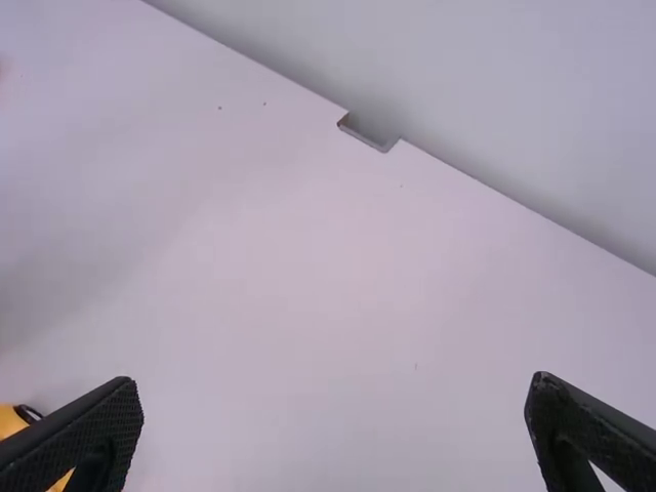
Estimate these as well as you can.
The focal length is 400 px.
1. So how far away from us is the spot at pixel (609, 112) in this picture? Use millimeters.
316 mm.
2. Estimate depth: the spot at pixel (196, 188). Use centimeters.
37.1 cm.
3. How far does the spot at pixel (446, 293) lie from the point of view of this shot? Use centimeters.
33.8 cm.
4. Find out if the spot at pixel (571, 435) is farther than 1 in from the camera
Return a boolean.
True
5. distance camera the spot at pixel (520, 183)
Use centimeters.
40.8 cm.
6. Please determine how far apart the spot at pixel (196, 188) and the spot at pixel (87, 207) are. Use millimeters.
93 mm.
